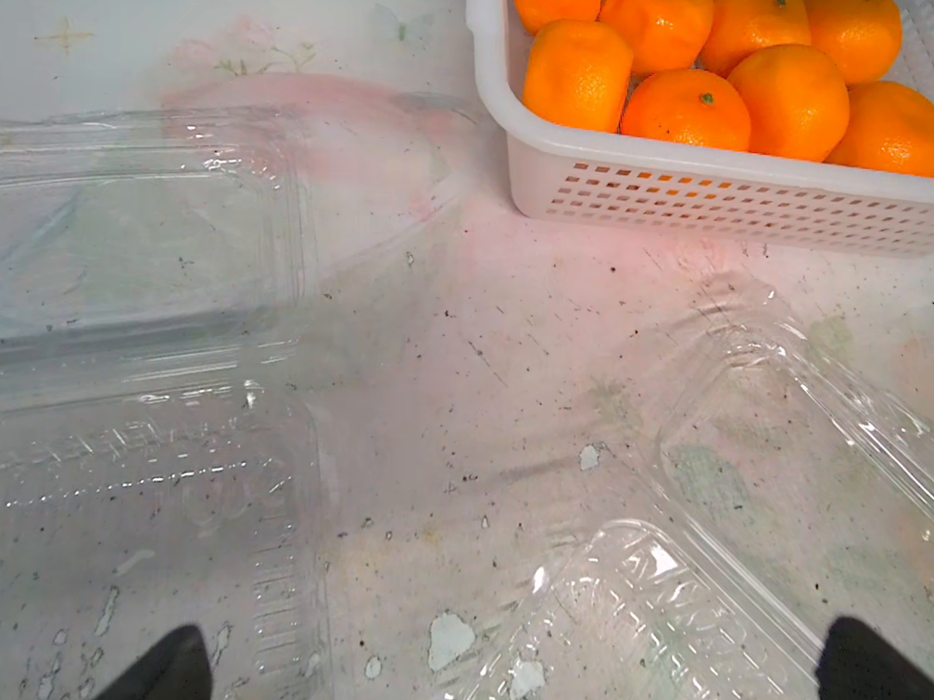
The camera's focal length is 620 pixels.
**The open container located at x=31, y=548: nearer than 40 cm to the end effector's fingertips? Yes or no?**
Yes.

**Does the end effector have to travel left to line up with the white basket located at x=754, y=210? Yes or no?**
No.

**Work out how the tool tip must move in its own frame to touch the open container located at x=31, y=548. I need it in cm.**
19.1 cm left, 11.4 cm down, 11.2 cm forward.

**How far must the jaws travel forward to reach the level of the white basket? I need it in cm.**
27.2 cm forward.

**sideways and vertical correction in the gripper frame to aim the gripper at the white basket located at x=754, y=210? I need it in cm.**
13.7 cm right, 4.4 cm down.

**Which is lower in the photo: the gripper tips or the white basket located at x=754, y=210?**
The gripper tips.

